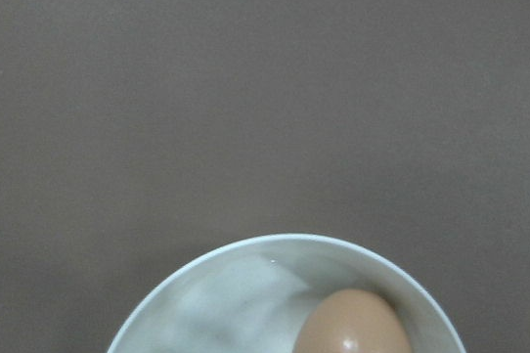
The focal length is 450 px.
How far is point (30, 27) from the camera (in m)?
0.184
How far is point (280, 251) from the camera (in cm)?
16.7
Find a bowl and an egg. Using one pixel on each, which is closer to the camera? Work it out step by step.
Bowl: at (225, 319), depth ~ 17.6 cm
Egg: at (353, 336), depth ~ 14.5 cm
Compare the depths: 14.5 < 17.6
Closer to the camera: egg
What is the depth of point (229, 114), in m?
0.188
